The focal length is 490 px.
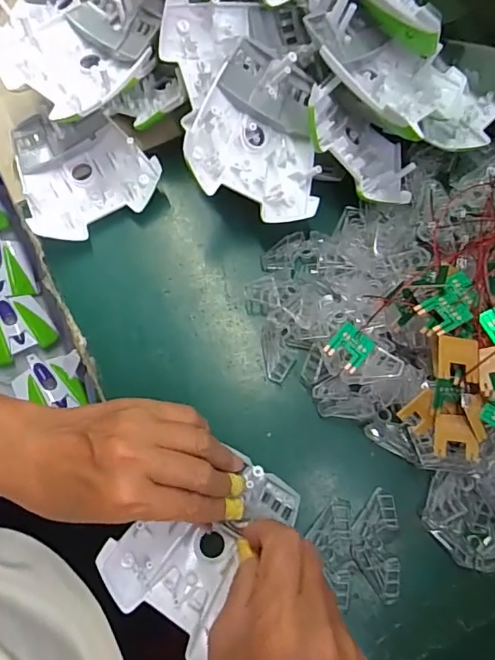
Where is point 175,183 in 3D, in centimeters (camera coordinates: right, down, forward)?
(-5.8, -11.8, 39.9)

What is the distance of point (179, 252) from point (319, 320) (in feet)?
0.392

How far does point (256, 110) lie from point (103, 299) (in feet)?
0.572

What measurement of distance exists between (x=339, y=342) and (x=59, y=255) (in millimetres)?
219

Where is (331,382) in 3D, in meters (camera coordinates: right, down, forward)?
(0.058, 0.036, 0.341)

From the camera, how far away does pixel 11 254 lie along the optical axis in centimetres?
71.0

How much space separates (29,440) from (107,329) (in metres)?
0.109

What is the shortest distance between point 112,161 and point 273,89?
139 mm

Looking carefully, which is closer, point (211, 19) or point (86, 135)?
point (211, 19)

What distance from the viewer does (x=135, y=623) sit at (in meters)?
0.520

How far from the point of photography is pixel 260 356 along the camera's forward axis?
0.353 meters

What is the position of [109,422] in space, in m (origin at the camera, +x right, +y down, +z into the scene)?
(-0.075, 0.050, 0.266)

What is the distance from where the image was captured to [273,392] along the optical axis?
34.9 centimetres

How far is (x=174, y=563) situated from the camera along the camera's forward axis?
0.307m

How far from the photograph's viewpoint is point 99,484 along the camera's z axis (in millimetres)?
250

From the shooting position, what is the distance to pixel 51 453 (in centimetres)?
26.5

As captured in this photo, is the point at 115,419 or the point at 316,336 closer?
the point at 115,419

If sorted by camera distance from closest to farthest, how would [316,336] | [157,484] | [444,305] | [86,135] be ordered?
[157,484] < [444,305] < [316,336] < [86,135]

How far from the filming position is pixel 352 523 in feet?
1.051

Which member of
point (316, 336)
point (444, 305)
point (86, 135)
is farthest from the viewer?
point (86, 135)

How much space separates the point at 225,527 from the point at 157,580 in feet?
0.165

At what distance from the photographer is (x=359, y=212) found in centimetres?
37.1

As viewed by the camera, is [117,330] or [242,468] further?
[117,330]
